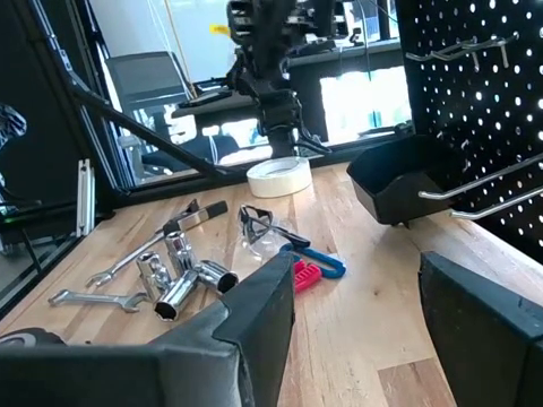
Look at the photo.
After a left-right mirror of this image, would the small black bin @ 397,184 sit in the right or left half?
left

A crop window starts centred on the image; to bring it closer to the small black bin @ 397,184, should it slide right or left?
right

